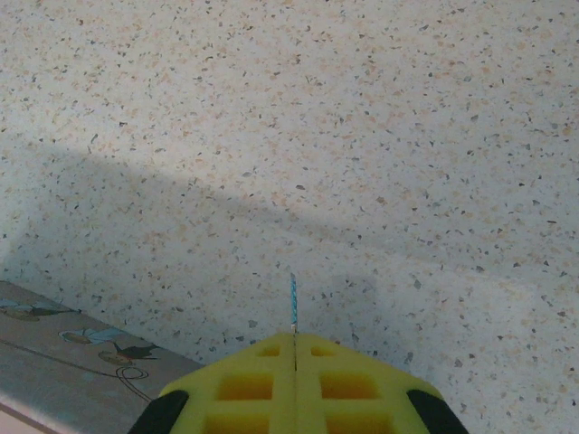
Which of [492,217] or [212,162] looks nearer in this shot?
[492,217]

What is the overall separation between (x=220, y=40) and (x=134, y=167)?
0.087 metres

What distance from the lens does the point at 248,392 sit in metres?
0.074

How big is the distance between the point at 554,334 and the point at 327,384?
129mm

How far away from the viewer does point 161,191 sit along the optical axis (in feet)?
0.616

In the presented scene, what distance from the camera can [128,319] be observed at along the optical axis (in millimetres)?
176

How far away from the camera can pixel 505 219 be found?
0.523 feet

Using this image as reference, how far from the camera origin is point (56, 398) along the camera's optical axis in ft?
0.328

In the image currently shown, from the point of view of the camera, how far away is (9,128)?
8.32 inches

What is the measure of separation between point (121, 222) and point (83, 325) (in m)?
0.054

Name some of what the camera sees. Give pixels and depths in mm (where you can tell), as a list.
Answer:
- key [293, 303]
- box lid [63, 362]: 122 mm

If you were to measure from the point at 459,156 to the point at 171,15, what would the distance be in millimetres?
182

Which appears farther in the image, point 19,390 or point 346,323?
point 346,323

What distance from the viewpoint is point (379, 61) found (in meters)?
0.184

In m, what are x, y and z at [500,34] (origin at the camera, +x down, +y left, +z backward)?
(-0.094, -0.106, -0.177)

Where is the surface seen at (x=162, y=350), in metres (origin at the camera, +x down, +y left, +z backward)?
(0.061, 0.060, -0.165)

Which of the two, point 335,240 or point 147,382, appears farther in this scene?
point 335,240

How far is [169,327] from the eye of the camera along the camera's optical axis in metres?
0.172
